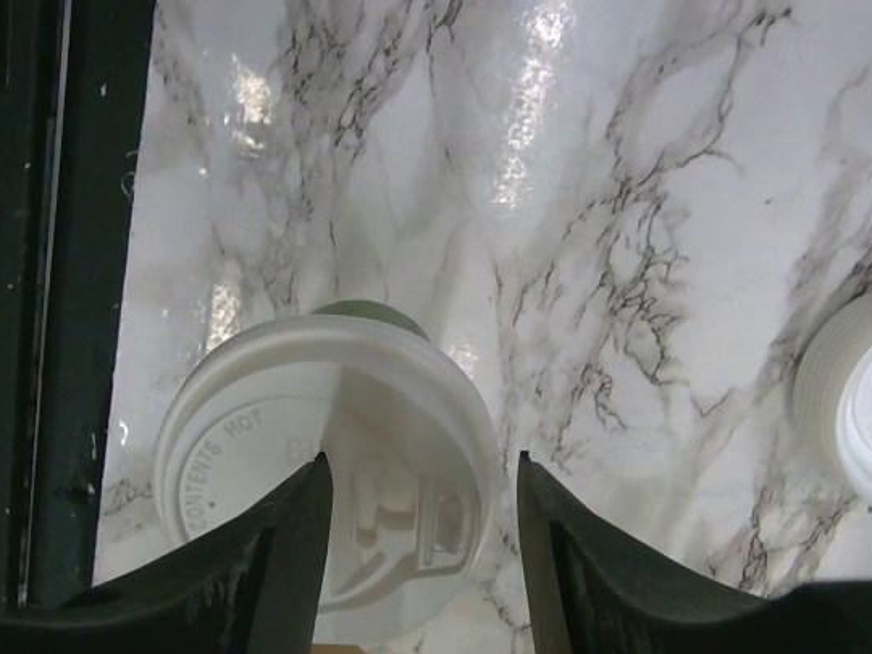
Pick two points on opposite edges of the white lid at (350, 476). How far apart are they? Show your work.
Actual size ≈ 8.1 cm
Edges: (197, 368), (471, 561)
Apparent size = √((471 − 197)² + (561 − 368)²) = 335 px
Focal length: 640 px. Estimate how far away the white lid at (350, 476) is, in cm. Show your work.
Depth = focal length × actual size ÷ apparent size = 640 × 8.1 ÷ 335 = 15.5 cm
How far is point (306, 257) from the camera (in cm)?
25.1
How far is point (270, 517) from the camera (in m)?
0.106
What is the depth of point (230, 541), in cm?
9.5
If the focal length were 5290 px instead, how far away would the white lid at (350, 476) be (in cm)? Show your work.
Depth = focal length × actual size ÷ apparent size = 5290 × 8.1 ÷ 335 = 127.9 cm
